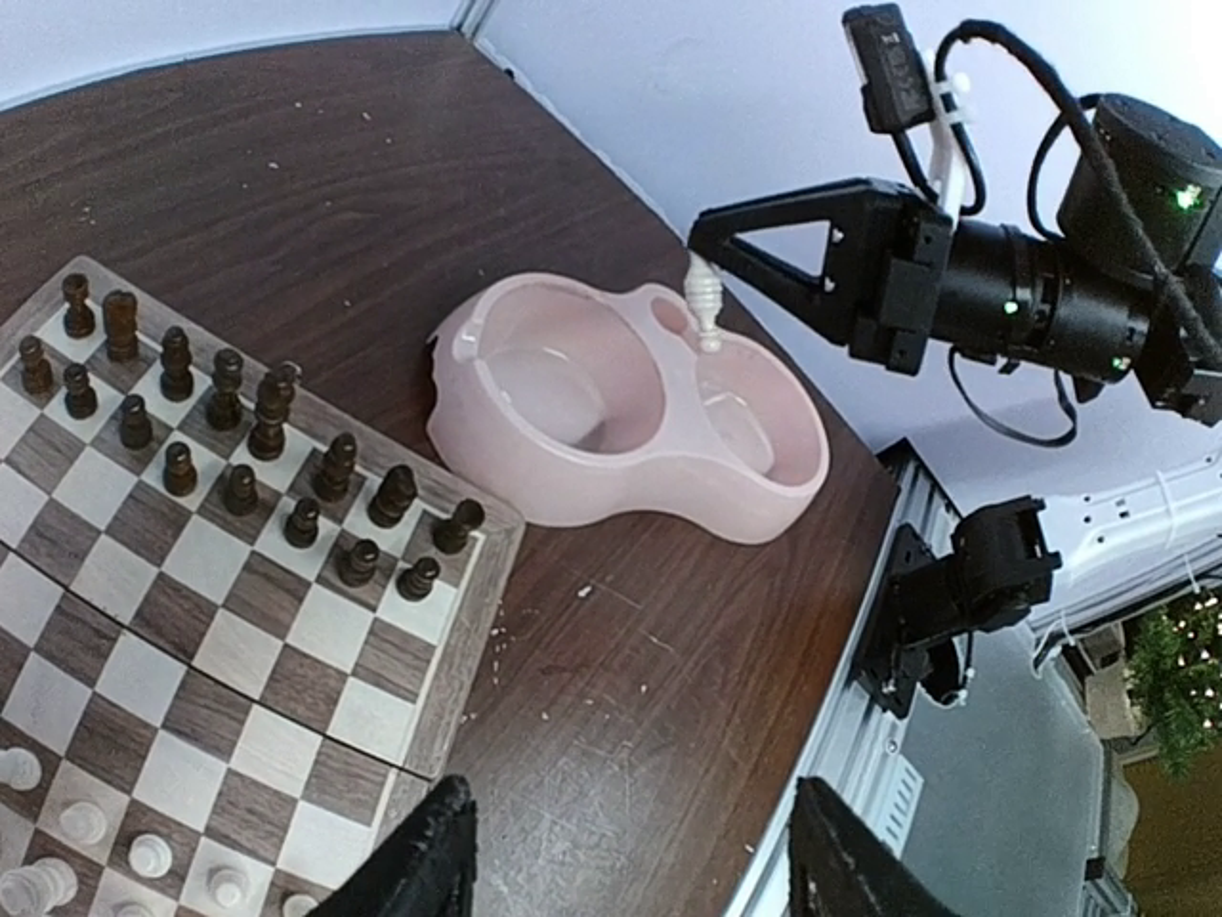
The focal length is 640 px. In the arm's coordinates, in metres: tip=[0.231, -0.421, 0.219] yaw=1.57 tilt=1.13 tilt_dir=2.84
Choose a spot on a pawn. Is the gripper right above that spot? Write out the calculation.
Pawn: at (79, 390)
Where the gripper would land: (379, 831)
Gap right in the picture ~ -0.180 m
Gap up in the picture ~ 0.133 m
Picture right, in the arm's axes = (cos(yaw), sin(yaw)) = (cos(1.57), sin(1.57)) = (0.001, 1.000)
Picture up, in the arm's axes = (-sin(yaw), cos(yaw)) = (-1.000, 0.001)
Move = gap right * picture right + gap up * picture up = -0.180 * (0.001, 1.000) + 0.133 * (-1.000, 0.001) = (-0.133, -0.180) m
Goal = tip + move = (0.231, -0.421) + (-0.133, -0.180) = (0.098, -0.601) m
Length of the move = sqrt((-0.133)**2 + (-0.180)**2) = 0.224 m
Lined up (within 0.02 m)? 0.224 >= 0.02, so no
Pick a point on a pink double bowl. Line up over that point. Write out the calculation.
Pink double bowl: at (583, 409)
Where the gripper would land: (379, 831)
Gap right in the picture ~ 0.082 m
Gap up in the picture ~ 0.267 m
Picture right, in the arm's axes = (cos(yaw), sin(yaw)) = (cos(1.57), sin(1.57)) = (0.001, 1.000)
Picture up, in the arm's axes = (-sin(yaw), cos(yaw)) = (-1.000, 0.001)
Move = gap right * picture right + gap up * picture up = 0.082 * (0.001, 1.000) + 0.267 * (-1.000, 0.001) = (-0.267, 0.082) m
Goal = tip + move = (0.231, -0.421) + (-0.267, 0.082) = (-0.036, -0.339) m
Length of the move = sqrt((-0.267)**2 + 0.082**2) = 0.279 m
Lined up before the move (within 0.02 m)? 0.279 >= 0.02, so no
